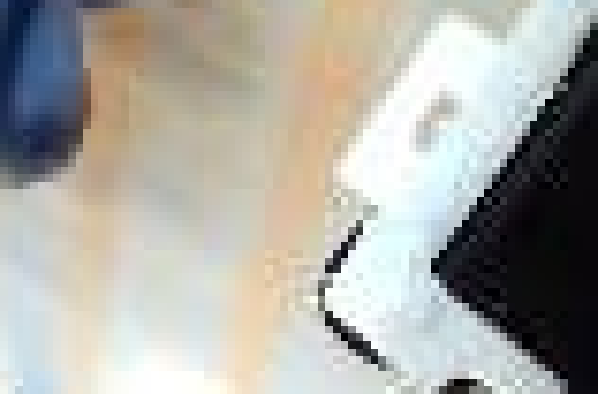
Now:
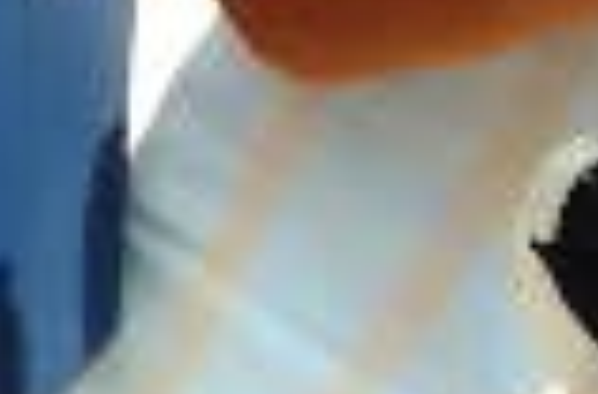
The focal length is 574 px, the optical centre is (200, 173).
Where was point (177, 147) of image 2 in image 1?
out of view
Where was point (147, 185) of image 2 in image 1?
out of view
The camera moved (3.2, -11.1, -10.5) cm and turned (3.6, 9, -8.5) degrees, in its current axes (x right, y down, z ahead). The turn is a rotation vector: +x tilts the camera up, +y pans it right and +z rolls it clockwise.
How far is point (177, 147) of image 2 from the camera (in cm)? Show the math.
Match in image 1: out of view, so can't triangulate
Depth by eye: about 20.9 cm
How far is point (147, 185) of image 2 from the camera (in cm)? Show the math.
Match in image 1: out of view, so can't triangulate
Depth by eye: about 21.8 cm
